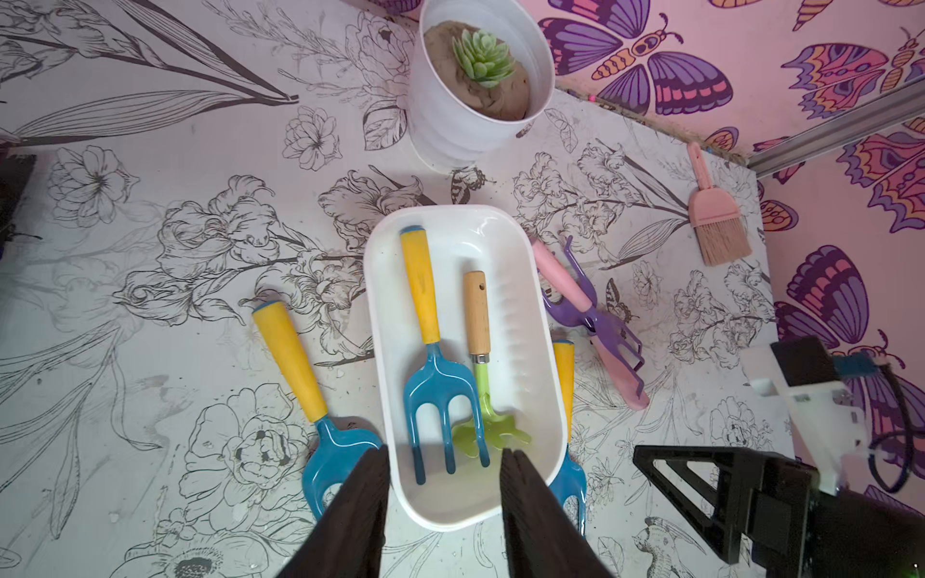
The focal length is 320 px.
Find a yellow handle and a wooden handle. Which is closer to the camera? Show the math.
Yellow handle: at (271, 318), depth ≈ 26.8 cm
Wooden handle: at (473, 280), depth ≈ 33.3 cm
Compare the depths: 26.8 < 33.3
Closer to the camera: yellow handle
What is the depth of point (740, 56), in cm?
42.9
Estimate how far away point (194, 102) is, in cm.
29.6
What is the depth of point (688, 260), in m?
0.488
